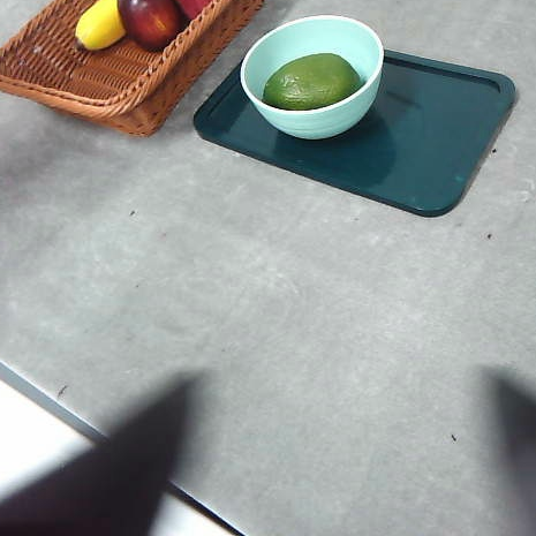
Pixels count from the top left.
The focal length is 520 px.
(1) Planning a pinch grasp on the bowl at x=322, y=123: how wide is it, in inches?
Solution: 5in
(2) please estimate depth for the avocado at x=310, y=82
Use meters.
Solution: 0.43m
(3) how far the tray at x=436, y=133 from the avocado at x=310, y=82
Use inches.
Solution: 4in
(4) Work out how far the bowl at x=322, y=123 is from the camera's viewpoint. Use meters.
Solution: 0.42m
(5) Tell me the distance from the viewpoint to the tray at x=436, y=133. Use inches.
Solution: 17in
